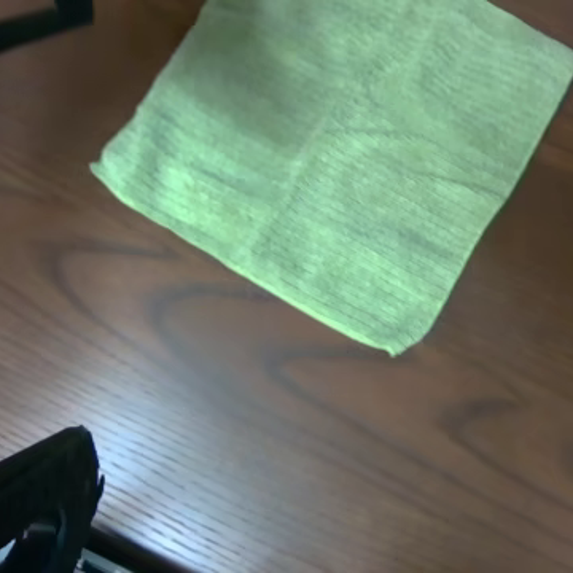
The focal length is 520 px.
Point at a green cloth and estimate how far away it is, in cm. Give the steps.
Position in the image: (323, 145)
Endpoints: (189, 34), (493, 214)
Span in the image = sqrt((493 - 189)^2 + (214 - 34)^2) = 353 px
Actual span ≈ 29.0 cm
Distance from the camera = focal length * actual span / span in the image = 520 * 29.0 / 353 = 42.7 cm
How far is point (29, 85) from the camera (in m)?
0.426
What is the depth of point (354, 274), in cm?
38.6
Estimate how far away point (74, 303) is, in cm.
39.4
